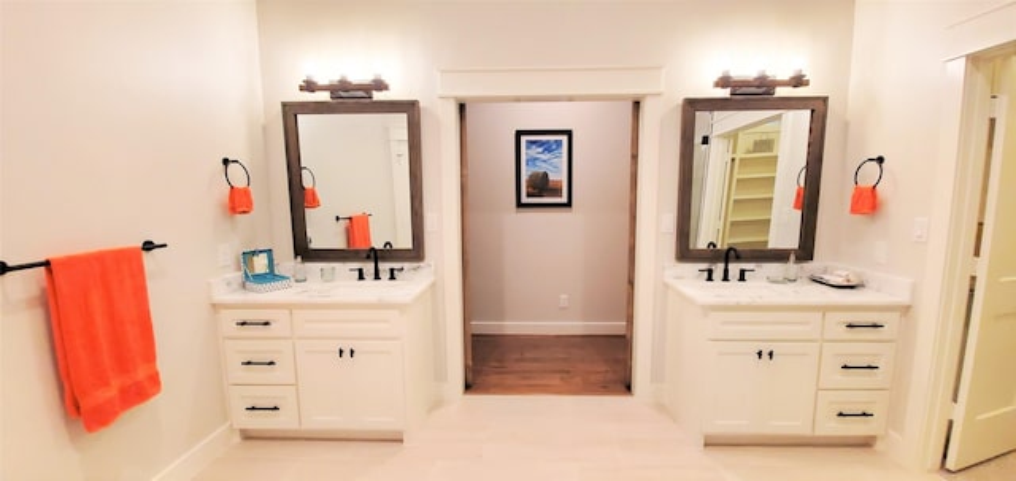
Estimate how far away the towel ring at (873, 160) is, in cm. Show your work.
Opposite edges: (854, 171), (883, 171)
Physical size ≈ 16.8 cm
Apparent size = 883 - 854 = 29 px
Focal length ≈ 400 px
Depth = focal length * physical size / apparent size = 400 * 16.8 / 29 = 231.7 cm
